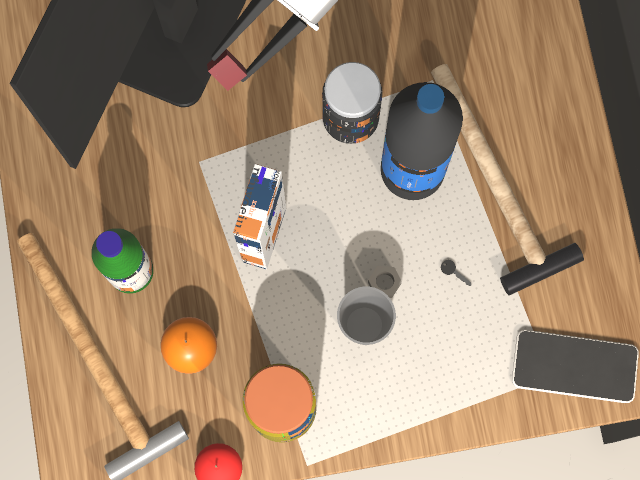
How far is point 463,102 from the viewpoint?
1768 mm

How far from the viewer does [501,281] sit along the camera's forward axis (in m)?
1.73

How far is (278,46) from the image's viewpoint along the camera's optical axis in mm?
1564

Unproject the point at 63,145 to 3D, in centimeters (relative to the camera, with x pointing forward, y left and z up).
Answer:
(156.9, 30.8, 11.3)

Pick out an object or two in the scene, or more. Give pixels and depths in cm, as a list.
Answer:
- box (260, 216): 156.2 cm
- hammer (508, 202): 173.8 cm

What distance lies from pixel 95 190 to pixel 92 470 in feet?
1.23

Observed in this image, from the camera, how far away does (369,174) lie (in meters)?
1.77

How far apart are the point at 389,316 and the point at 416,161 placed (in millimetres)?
217

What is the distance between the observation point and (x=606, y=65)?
6.950 ft

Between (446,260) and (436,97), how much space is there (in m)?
0.33

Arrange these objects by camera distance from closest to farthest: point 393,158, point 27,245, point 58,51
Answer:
1. point 58,51
2. point 393,158
3. point 27,245

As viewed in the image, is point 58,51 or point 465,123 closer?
point 58,51

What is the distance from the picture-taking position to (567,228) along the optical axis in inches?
69.15

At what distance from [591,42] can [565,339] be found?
66.9 cm

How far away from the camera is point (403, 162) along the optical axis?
1602 mm

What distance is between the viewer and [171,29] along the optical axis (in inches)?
69.31

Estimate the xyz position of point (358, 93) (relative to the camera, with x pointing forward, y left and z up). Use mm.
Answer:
(1665, -49, 186)

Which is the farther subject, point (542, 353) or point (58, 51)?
point (542, 353)
